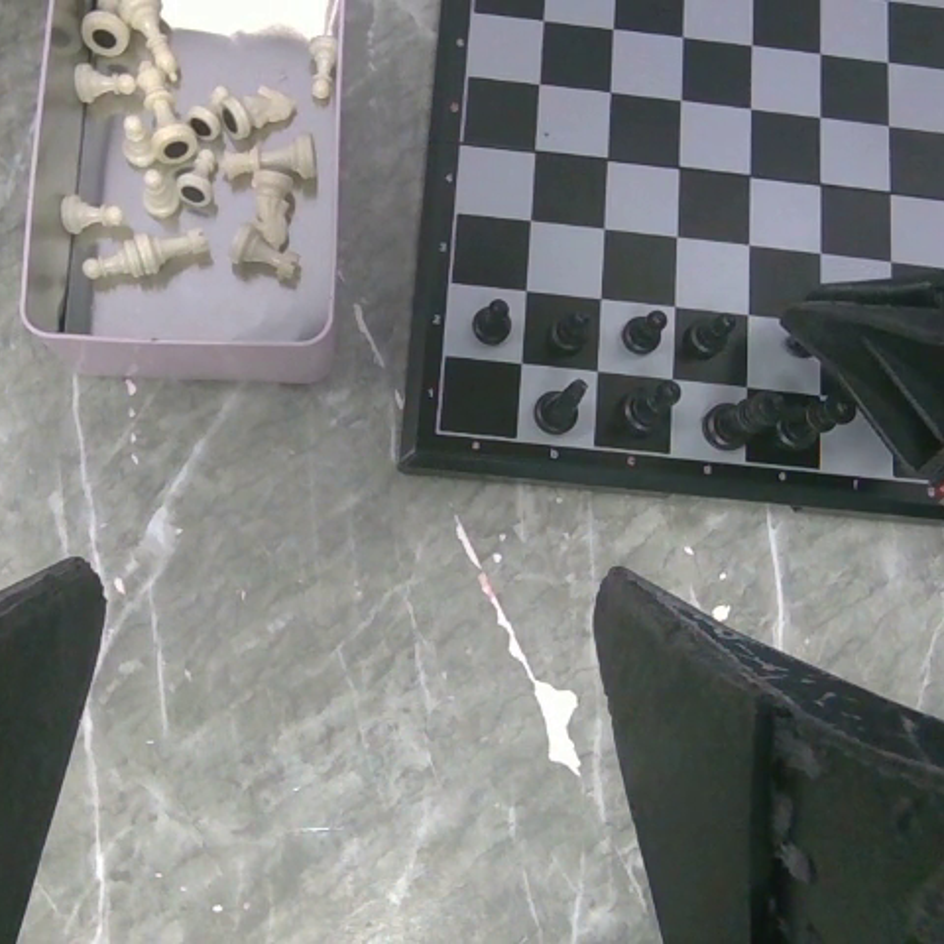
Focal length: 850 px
### Which direction, left or right, aligns the end effector with the board located at [703, 156]? Reply in plain English.
In the photo, the board located at [703, 156] is found to the right of the gripper.

### Is the black pawn located at [557, 404] left or right of the gripper, and by how much? Round it. Reply in plain English.
Centering the tool tip on the black pawn located at [557, 404] calls for a sideways translation of 7 cm to the right.

